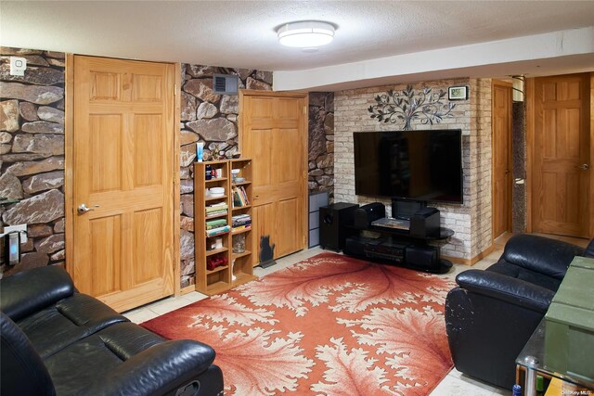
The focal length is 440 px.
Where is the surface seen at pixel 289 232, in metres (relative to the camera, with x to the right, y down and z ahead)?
(-0.10, 0.43, 5.45)

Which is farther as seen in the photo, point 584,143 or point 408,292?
point 584,143

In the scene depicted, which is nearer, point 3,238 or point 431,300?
point 3,238

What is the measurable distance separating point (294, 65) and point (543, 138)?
3896 mm

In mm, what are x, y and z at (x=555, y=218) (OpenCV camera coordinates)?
(3635, 287, 6148)

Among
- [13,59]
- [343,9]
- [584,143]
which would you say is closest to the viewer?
[343,9]

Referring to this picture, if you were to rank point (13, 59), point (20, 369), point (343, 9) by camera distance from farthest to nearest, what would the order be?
point (13, 59), point (343, 9), point (20, 369)

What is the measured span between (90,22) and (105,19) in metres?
0.14

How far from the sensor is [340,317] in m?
3.62

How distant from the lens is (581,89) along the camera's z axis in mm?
5746

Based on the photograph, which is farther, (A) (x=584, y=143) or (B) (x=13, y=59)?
(A) (x=584, y=143)

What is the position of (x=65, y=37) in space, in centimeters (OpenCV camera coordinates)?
(-152, -106, 287)

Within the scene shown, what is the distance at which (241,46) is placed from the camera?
3.39m

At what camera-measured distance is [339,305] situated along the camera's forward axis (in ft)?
12.7

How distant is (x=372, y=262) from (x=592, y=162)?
3230mm

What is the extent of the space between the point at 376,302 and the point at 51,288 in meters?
2.58

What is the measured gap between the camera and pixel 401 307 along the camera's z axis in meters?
3.81

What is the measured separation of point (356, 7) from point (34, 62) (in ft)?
7.76

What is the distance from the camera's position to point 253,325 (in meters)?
3.50

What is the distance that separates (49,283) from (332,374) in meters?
1.80

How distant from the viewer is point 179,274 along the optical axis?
4184 mm

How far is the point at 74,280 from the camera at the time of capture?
3500 millimetres

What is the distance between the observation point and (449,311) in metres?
2.59
